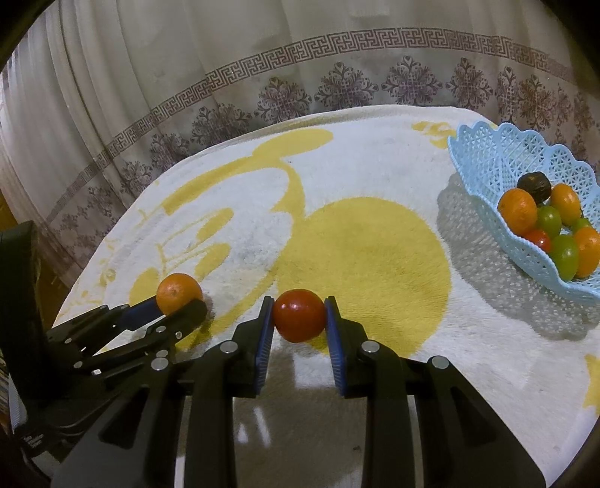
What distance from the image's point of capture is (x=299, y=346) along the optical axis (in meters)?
0.14

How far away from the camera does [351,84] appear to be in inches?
16.18

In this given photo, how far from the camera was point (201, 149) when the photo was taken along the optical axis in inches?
22.75

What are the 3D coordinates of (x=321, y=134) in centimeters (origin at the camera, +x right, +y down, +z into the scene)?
(4.2, -19.7, 37.3)

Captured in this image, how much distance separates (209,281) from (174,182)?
0.32 meters

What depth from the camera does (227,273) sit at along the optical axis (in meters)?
0.21

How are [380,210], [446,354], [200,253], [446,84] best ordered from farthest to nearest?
[446,84], [200,253], [380,210], [446,354]

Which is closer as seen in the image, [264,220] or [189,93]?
[264,220]

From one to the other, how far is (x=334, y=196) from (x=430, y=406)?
0.21 metres

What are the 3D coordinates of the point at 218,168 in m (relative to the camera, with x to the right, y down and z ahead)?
(-0.142, -0.141, 0.384)

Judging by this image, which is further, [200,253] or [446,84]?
[446,84]

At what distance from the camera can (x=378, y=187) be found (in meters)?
0.22

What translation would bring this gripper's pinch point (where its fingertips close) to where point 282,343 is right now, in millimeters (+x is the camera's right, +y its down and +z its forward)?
(-11, 30, 19)

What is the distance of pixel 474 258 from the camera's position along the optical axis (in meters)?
0.13

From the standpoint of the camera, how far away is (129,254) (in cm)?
29.6

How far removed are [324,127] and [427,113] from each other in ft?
0.64

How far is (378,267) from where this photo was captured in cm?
16.3

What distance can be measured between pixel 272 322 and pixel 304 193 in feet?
0.60

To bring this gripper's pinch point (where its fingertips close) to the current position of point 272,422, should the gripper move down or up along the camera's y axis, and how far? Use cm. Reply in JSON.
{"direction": "down", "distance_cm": 7.2}

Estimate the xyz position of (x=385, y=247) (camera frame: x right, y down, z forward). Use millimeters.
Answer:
(69, 1, 172)

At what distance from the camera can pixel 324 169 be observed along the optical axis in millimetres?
280

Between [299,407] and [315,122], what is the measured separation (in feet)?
1.51

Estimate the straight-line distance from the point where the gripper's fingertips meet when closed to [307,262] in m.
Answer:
0.07

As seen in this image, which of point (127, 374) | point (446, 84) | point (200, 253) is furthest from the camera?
point (446, 84)

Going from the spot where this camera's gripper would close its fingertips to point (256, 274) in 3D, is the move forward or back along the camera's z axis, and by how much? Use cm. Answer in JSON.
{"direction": "forward", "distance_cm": 7.0}

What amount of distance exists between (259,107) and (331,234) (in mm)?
439
